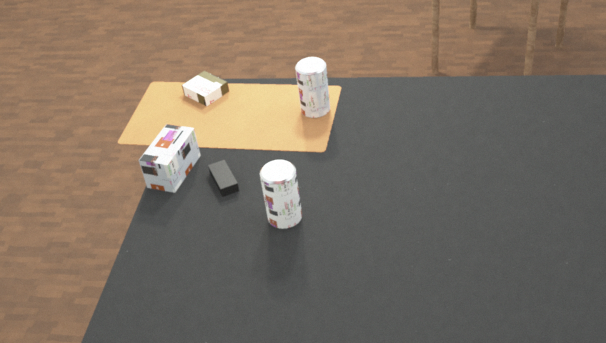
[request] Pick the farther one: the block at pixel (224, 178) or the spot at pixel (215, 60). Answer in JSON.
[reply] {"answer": "spot at pixel (215, 60)"}
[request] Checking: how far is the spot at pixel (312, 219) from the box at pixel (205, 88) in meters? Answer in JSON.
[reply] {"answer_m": 0.49}
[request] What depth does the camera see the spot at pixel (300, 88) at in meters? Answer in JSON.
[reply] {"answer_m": 1.68}
